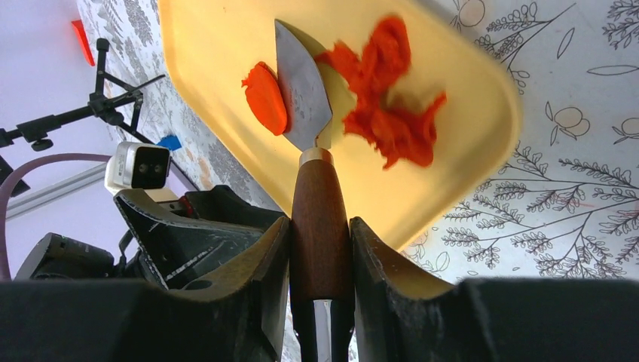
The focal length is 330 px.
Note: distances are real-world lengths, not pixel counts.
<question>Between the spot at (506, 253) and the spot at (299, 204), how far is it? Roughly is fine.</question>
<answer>0.13 m</answer>
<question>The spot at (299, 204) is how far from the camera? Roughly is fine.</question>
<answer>0.14 m</answer>
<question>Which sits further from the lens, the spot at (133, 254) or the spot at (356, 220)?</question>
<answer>the spot at (133, 254)</answer>
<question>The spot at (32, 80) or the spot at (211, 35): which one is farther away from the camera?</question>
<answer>the spot at (32, 80)</answer>
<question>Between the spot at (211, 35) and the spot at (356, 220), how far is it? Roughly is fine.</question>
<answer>0.24 m</answer>
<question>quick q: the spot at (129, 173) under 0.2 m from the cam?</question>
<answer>no</answer>
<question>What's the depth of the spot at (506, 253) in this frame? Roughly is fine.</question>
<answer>0.19 m</answer>
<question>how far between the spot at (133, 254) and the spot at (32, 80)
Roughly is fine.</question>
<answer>0.52 m</answer>
